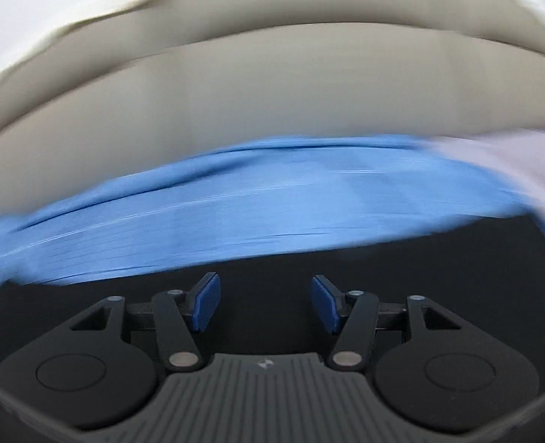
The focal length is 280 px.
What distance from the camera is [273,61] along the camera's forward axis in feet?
1.410

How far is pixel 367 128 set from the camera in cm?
45.7

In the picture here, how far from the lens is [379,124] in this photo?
0.456 metres

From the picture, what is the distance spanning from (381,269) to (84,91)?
59.1 cm

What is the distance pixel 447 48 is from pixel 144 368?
69.2 centimetres

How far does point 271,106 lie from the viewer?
44.7 cm

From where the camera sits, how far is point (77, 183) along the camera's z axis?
0.455 metres

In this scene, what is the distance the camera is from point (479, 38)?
0.440 meters

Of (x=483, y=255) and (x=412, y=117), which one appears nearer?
(x=483, y=255)

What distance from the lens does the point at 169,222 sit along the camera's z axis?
0.319 m

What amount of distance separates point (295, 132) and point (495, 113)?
0.511 meters

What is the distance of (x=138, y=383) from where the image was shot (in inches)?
1.83

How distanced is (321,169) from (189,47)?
13.48 inches

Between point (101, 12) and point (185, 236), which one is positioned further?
point (101, 12)

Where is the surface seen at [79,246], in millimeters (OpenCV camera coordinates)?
(-248, 35, 304)

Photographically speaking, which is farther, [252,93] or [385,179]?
[252,93]

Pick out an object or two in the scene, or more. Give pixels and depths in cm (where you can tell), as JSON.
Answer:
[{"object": "black pants", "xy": [383, 257], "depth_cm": 21.7}, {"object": "pale lilac fabric", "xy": [514, 167]}]

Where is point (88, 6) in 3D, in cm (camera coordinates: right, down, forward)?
(-39.1, -45.2, 36.9)
